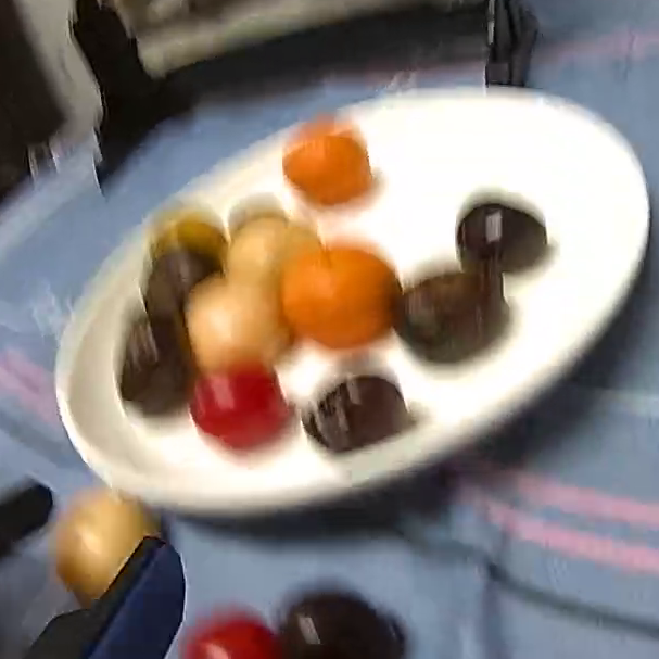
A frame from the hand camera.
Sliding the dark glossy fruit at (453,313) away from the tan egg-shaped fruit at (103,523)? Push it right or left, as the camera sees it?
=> right
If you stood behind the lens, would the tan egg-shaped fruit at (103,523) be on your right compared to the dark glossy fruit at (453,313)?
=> no
